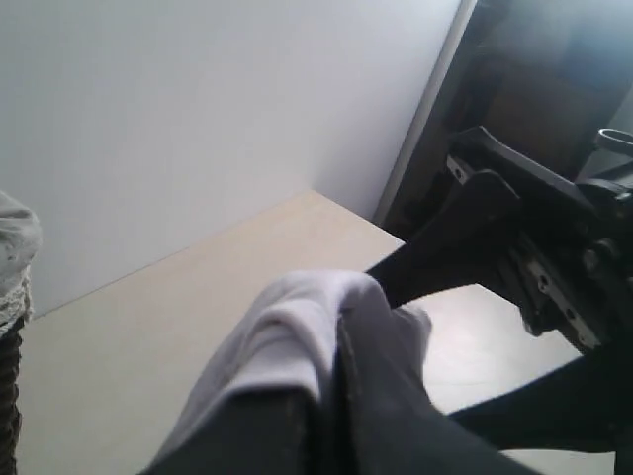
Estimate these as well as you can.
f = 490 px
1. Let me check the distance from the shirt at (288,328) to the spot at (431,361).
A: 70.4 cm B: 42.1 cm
A
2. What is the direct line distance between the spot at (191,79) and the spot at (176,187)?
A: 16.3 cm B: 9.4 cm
A
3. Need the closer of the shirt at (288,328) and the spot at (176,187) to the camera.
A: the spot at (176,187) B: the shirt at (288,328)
B
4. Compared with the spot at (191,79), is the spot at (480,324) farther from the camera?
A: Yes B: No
A
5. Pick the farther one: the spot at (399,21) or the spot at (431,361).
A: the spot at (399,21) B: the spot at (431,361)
A
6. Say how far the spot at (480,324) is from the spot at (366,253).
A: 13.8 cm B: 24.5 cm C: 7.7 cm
B
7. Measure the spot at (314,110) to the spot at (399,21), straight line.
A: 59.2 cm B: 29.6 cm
B
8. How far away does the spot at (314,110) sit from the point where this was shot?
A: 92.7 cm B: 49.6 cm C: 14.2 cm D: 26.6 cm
A
